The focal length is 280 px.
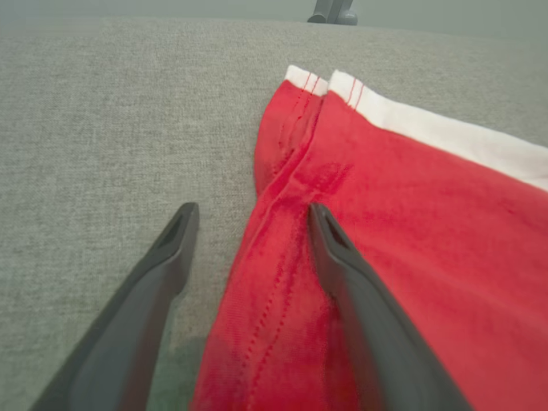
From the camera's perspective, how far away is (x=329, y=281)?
90 mm

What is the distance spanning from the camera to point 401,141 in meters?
0.137

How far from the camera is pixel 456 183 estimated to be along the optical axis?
129 millimetres

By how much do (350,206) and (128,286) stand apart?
0.272 ft

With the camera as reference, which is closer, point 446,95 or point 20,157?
point 20,157

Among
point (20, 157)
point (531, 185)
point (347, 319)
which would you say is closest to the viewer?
point (347, 319)

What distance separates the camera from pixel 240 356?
0.080 m

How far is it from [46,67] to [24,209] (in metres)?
0.081

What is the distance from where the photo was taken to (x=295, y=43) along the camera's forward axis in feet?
0.555

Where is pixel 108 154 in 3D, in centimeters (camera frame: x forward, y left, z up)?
(10.6, 6.7, 2.1)

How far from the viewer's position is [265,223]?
10.2 centimetres

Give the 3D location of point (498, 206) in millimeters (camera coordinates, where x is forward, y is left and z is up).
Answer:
(127, -96, -1)

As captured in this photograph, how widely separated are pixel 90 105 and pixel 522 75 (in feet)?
0.893

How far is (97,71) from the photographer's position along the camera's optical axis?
0.416 ft

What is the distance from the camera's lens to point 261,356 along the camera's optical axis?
8.2 centimetres

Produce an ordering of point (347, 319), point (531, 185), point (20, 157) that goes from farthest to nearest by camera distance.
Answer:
1. point (531, 185)
2. point (20, 157)
3. point (347, 319)

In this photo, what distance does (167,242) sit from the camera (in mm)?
85

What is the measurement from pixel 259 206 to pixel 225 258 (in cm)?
2.3

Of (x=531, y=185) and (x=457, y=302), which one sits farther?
(x=531, y=185)

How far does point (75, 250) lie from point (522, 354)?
6.00 inches

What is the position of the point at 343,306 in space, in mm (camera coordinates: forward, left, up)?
(80, -19, -28)

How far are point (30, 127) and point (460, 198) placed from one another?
0.185 metres
